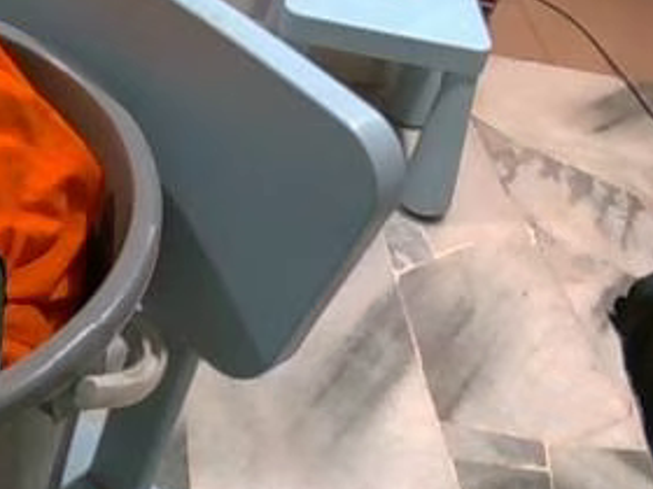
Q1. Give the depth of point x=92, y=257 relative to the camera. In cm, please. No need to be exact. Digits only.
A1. 50

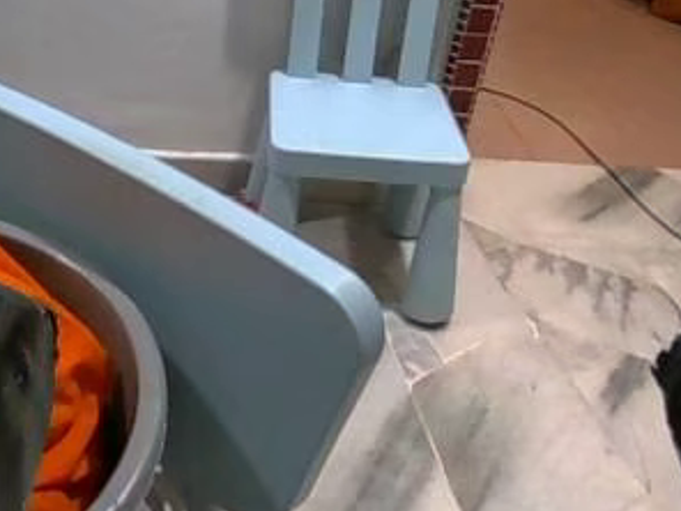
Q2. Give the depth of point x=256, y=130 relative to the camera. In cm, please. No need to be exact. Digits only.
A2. 171

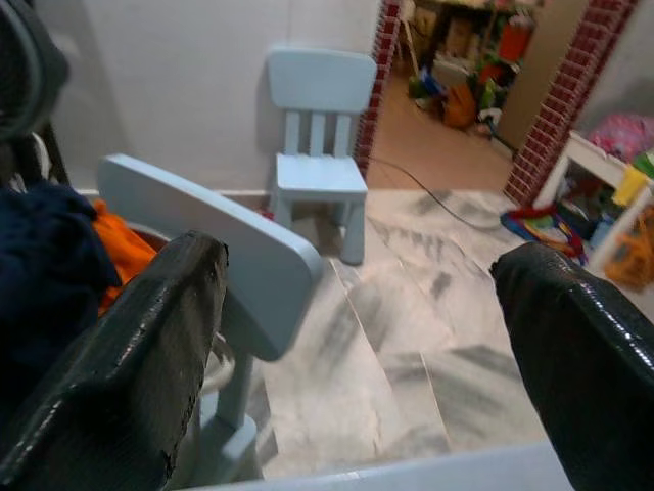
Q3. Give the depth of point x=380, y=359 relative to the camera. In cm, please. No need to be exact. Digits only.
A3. 120

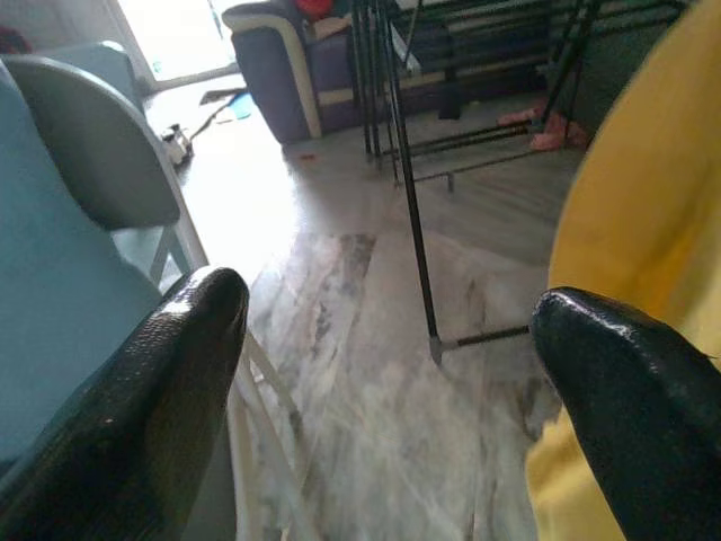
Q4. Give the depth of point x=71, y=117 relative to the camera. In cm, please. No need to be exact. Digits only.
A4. 43

